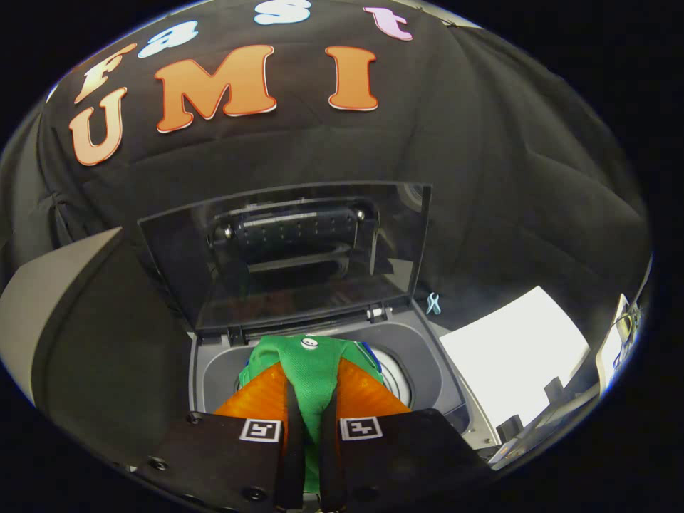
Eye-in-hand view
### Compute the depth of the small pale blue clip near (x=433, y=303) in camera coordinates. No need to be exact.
1345mm

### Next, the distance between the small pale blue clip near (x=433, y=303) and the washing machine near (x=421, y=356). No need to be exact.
1085mm

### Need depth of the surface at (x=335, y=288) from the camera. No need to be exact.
372mm

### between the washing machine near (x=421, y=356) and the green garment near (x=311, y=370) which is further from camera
the washing machine

